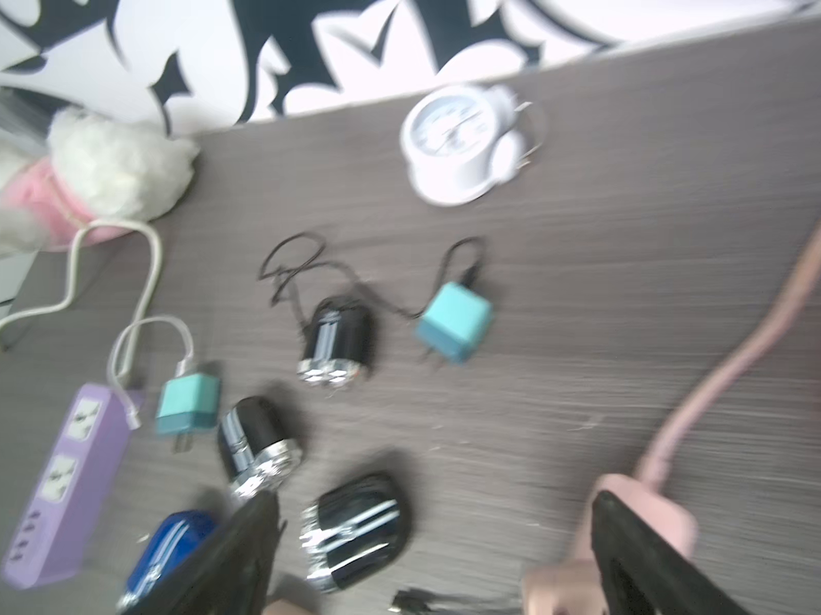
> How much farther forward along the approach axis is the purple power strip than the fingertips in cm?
12.0cm
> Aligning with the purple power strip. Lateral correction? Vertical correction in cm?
left by 34.3cm, down by 21.1cm
